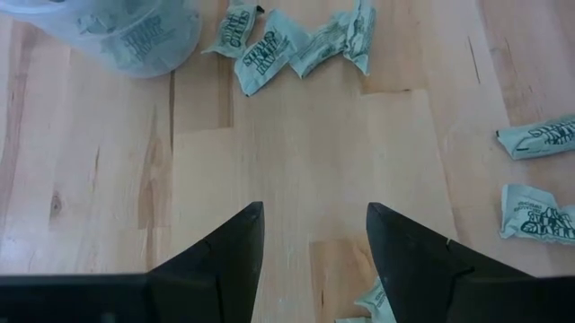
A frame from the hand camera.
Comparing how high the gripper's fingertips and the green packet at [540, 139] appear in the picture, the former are lower.
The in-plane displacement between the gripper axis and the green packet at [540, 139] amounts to 5.3 inches to the right and 0.5 inches up.
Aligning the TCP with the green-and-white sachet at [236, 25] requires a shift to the left.
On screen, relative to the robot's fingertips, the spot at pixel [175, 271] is lower.
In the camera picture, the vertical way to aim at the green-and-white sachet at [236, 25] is up.
